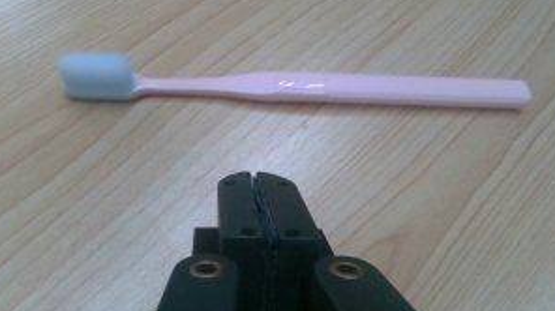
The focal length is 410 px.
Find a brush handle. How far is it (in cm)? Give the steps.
Position in the image: (355, 87)
Edges: (135, 82), (529, 94)
Size in the image = sqrt((529 - 135)**2 + (94 - 82)**2) = 394 px
Physical size ~ 16.1 cm
Distance from the camera = focal length * physical size / size in the image = 410 * 16.1 / 394 = 16.8 cm
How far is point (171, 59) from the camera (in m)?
0.171
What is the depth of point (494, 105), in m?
0.167
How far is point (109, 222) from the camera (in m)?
0.142
